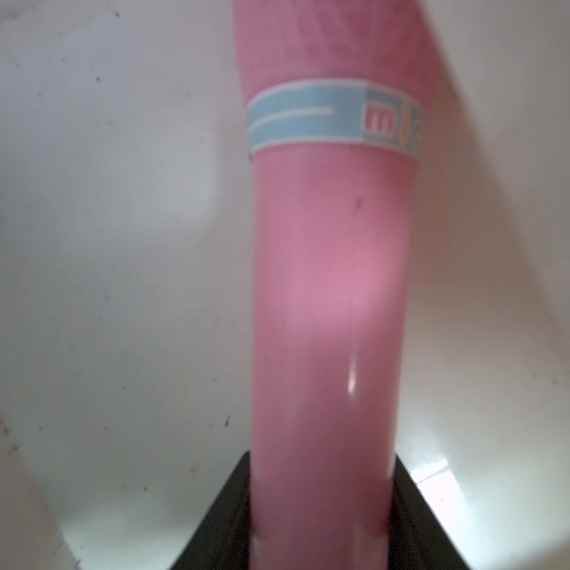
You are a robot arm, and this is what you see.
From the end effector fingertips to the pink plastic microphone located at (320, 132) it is 8.3 cm.
